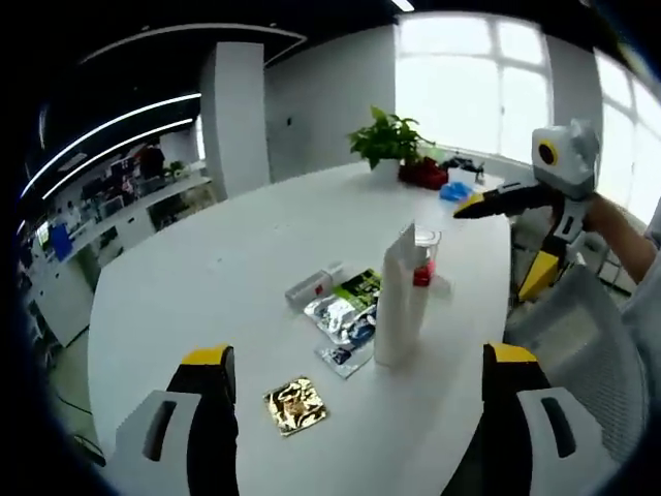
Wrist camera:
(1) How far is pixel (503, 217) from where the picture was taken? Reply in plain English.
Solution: 0.67 m or so.
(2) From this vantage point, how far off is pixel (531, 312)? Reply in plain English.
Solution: I'd estimate 0.24 m.
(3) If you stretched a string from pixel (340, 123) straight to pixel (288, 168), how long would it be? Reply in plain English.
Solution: Roughly 1.13 m in a straight line.
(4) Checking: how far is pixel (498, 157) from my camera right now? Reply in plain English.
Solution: 1.61 m.
